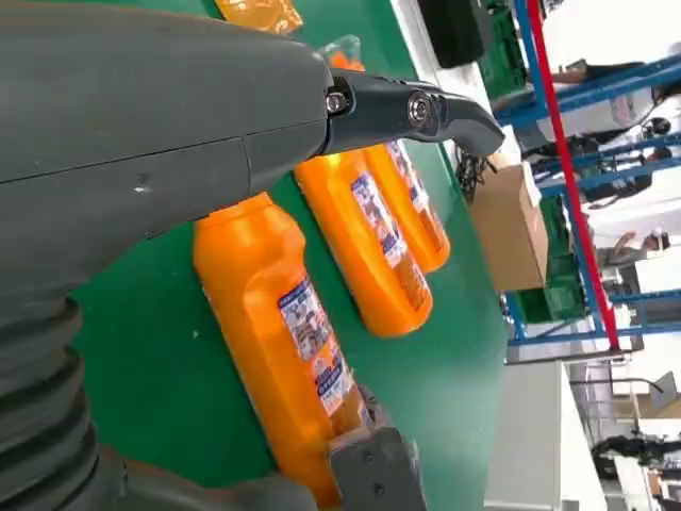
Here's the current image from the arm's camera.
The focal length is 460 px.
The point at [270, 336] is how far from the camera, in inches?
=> Close to 12.7 in.
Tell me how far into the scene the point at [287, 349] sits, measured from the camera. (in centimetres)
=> The point at [287, 349] sits about 32.7 cm away.
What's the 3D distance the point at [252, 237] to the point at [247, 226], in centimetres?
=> It comes to 0.9 cm.
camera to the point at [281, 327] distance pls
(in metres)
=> 0.326 m.
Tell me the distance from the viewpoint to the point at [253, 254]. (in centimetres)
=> Close to 31.3 cm.
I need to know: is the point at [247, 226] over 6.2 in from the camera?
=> yes
